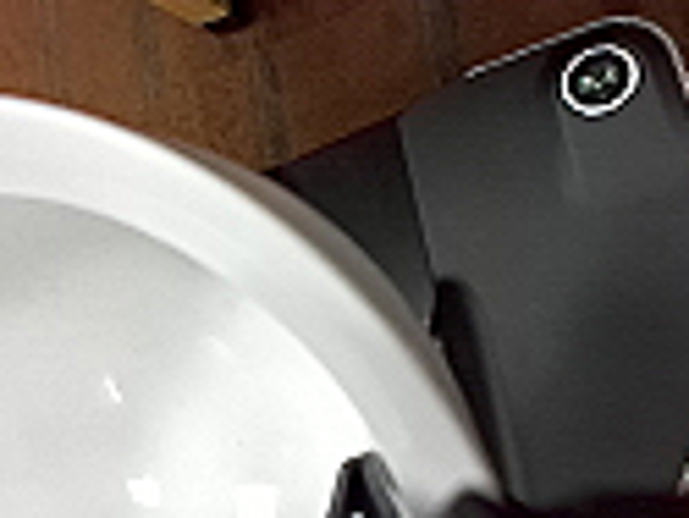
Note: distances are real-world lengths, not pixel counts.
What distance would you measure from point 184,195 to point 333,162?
0.492 metres

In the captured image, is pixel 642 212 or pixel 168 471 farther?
pixel 642 212

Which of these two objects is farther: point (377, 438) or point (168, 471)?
point (168, 471)

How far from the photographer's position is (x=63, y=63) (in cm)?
115.2

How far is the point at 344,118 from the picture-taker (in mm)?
820

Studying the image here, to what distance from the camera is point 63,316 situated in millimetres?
155

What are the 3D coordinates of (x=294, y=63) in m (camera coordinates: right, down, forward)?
(-0.086, -0.338, 0.856)

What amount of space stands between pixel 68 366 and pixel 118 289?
0.031 metres

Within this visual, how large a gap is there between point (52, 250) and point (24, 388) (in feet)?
0.156

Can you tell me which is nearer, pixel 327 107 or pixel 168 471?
pixel 168 471

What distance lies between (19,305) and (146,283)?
39 millimetres

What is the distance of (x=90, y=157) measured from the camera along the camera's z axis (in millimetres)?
103

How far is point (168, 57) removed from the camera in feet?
3.259

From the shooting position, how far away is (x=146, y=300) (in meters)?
0.156

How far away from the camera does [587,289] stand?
40.3 cm

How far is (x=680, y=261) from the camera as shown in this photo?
0.373m

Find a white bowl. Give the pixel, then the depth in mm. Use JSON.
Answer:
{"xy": [101, 344], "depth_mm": 158}

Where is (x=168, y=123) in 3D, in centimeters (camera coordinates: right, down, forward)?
(-35.8, -27.5, 100.1)
